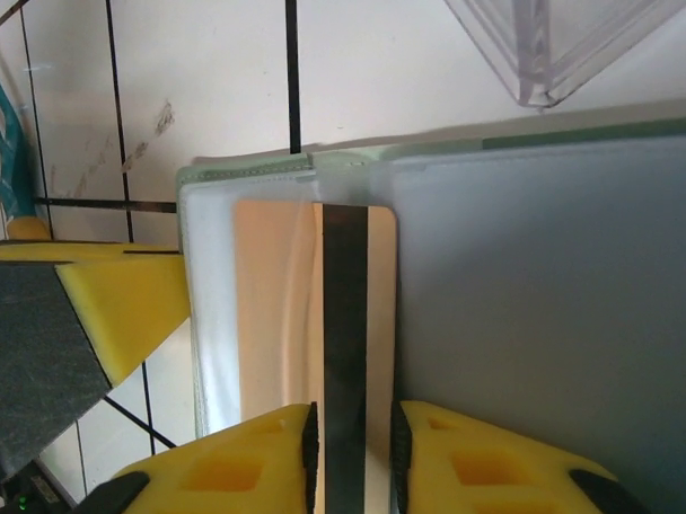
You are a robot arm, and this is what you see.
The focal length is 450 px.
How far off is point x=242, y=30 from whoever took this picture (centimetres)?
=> approx. 12.1 centimetres
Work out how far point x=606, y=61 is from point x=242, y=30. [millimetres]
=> approx. 92 millimetres
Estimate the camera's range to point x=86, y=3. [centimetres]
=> approx. 18.0 centimetres
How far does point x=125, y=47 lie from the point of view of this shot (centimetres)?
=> approx. 16.4 centimetres
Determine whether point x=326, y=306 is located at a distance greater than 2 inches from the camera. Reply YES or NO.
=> YES
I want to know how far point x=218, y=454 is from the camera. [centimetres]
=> approx. 7.1 centimetres
